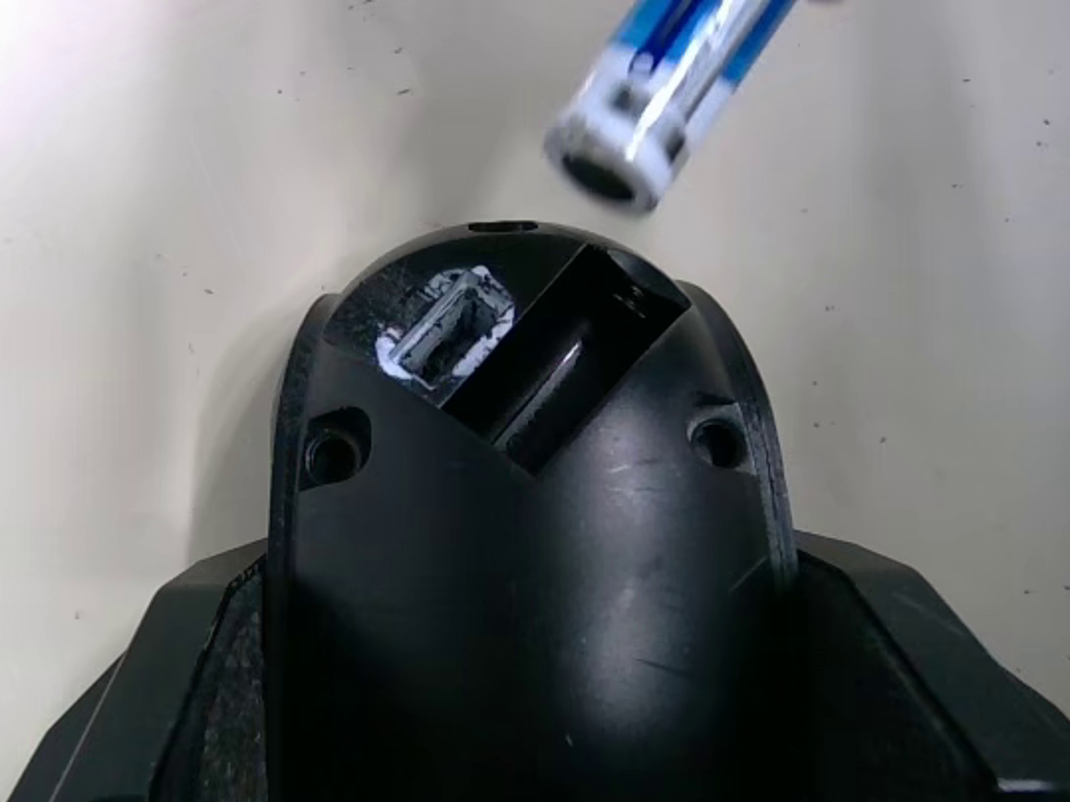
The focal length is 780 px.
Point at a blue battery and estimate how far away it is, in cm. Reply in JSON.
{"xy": [677, 58], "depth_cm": 8.8}
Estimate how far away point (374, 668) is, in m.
0.078
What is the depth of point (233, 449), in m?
0.115
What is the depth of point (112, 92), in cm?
13.3
